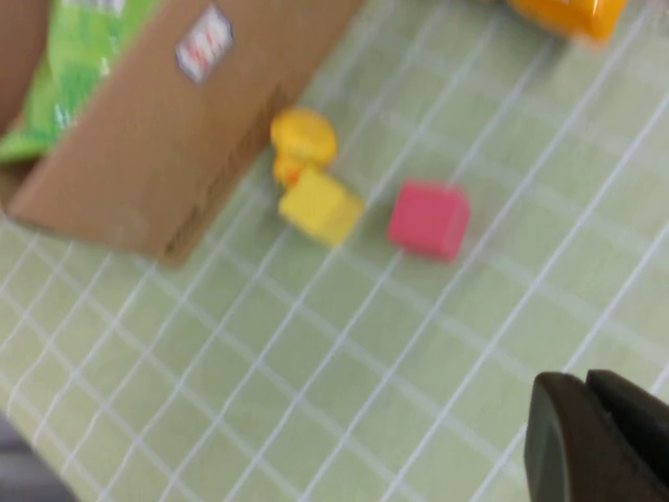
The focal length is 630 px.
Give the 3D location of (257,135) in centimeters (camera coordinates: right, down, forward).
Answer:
(-5.4, -9.1, 46.5)

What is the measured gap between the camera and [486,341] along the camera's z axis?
382mm

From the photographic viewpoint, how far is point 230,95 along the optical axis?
0.417m

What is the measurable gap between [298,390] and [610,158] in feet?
0.800

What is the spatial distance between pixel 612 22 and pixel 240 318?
0.989 feet

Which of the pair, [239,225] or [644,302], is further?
[239,225]

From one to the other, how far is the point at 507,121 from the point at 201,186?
0.698ft

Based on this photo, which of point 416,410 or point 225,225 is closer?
point 416,410

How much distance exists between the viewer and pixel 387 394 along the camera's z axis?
397 millimetres

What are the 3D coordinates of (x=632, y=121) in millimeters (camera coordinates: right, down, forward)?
(181, -83, 383)

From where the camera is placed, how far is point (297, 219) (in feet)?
1.360

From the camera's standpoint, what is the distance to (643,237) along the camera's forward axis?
0.364 m

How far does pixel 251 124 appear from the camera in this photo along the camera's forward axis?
0.452 metres

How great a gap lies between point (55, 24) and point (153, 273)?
18.8cm

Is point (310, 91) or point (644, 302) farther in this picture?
point (310, 91)

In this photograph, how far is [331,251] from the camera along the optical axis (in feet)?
1.440

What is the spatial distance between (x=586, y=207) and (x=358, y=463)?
209mm

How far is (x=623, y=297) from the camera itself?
35.9 cm

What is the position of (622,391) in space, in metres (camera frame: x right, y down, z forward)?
(0.046, 0.021, 0.101)

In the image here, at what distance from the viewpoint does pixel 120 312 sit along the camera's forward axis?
0.498 metres

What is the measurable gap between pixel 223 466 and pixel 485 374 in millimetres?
187
